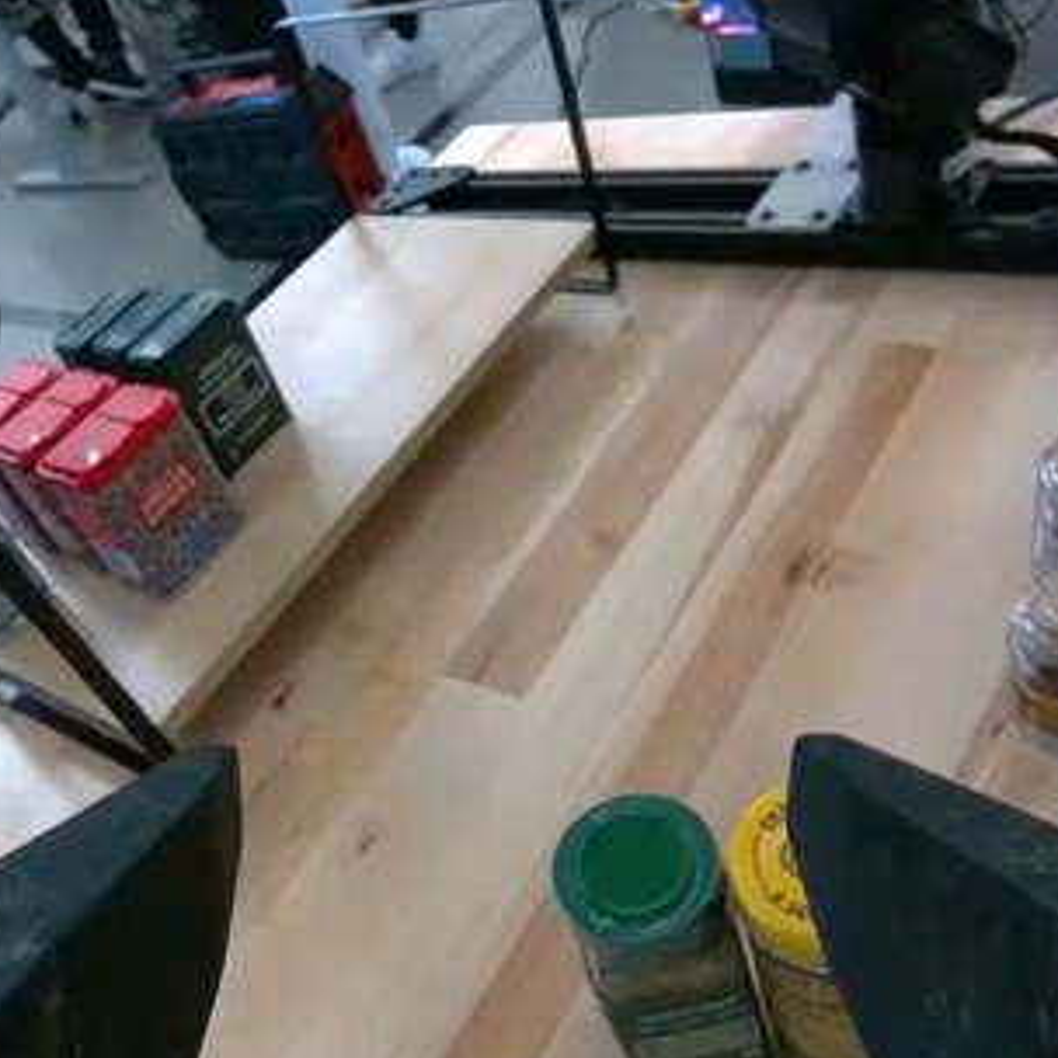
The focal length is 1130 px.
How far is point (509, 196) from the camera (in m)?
0.78
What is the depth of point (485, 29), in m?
3.31
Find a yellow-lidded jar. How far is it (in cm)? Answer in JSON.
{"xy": [819, 1042], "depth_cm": 30.6}
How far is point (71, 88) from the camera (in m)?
3.85
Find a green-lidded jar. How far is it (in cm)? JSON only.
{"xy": [635, 861], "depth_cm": 29.6}
